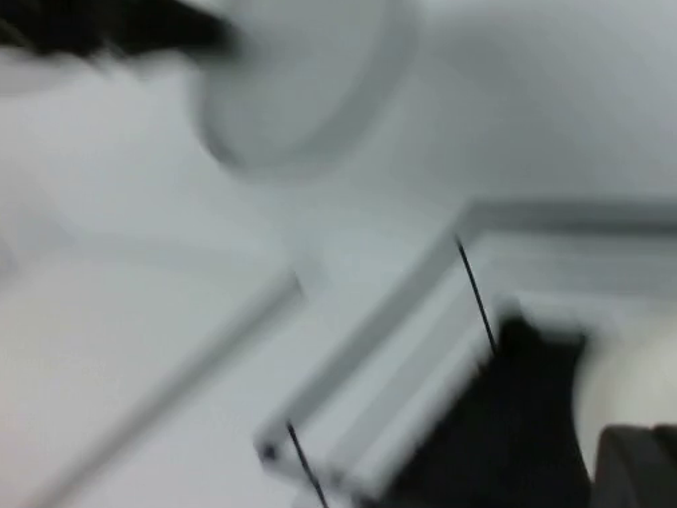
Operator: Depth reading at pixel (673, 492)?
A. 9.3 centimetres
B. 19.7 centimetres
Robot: A
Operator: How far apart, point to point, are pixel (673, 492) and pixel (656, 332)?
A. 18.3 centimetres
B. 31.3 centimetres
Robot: B
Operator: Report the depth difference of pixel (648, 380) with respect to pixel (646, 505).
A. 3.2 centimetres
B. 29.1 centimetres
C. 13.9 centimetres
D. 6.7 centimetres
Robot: B
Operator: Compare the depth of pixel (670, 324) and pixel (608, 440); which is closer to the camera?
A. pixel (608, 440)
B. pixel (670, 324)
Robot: A
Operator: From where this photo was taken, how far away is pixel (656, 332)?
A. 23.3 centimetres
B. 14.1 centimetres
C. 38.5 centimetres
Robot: C
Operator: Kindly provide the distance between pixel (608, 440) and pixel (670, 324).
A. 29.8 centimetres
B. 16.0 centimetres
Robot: A
